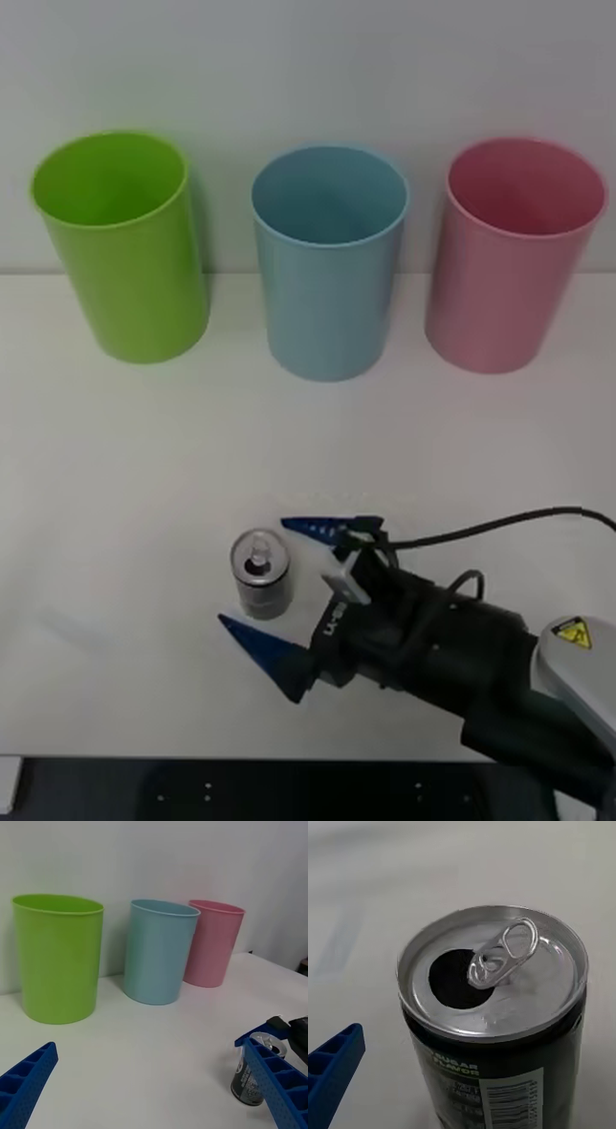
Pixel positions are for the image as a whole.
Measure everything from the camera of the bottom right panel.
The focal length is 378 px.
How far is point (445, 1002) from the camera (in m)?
0.094
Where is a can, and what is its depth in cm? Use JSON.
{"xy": [495, 1065], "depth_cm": 8.9}
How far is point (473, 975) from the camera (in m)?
0.102
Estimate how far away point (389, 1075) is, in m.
0.189
